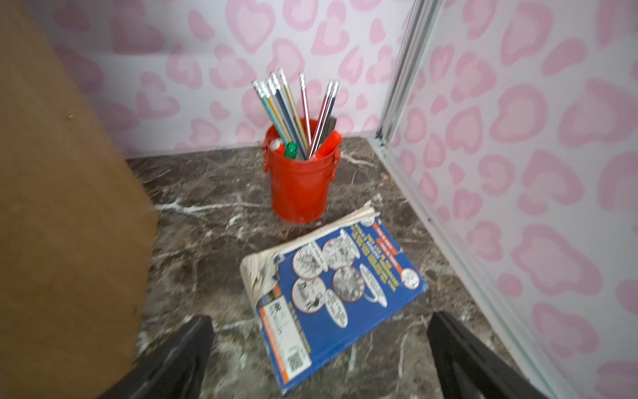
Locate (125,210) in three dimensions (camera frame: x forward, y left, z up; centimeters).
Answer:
(24.7, 21.1, -1.1)

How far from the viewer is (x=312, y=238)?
11.55 inches

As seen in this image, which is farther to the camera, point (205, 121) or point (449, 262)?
point (205, 121)

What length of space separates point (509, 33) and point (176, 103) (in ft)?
1.71

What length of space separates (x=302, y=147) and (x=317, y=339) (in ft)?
0.71

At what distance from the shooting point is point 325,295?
0.833 feet

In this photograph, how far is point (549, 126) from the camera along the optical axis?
0.28 meters

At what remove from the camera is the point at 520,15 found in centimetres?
28.7

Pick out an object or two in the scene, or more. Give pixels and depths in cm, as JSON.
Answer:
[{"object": "blue booklet", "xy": [342, 294], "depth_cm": 25.7}]

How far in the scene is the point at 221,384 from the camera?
218mm

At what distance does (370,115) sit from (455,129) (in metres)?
0.19

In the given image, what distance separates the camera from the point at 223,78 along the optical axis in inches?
15.47

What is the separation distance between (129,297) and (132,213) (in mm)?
88

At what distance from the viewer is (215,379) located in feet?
0.72

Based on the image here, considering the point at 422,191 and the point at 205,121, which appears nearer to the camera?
the point at 205,121

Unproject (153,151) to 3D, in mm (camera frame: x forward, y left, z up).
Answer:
(442, 321, 89)

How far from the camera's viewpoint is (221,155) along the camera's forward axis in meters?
0.43

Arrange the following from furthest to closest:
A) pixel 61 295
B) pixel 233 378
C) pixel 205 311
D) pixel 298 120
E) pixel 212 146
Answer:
pixel 212 146 > pixel 298 120 > pixel 205 311 > pixel 233 378 > pixel 61 295
